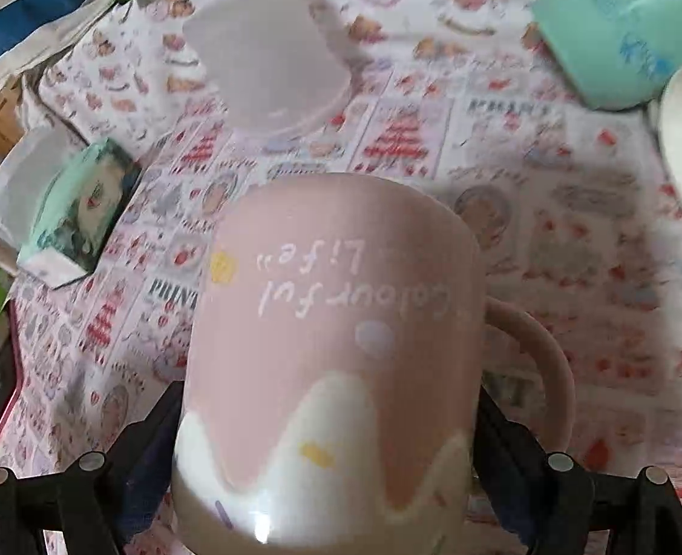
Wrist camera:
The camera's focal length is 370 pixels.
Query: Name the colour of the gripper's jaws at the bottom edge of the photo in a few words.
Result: Mostly black
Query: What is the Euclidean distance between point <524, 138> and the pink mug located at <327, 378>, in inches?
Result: 7.2 inches
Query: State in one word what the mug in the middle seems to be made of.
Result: Ceramic
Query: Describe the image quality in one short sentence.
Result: The image is somewhat soft and grainy, with fairly dim lighting.
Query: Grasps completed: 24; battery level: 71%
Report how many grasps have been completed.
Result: 24 grasps have been completed.
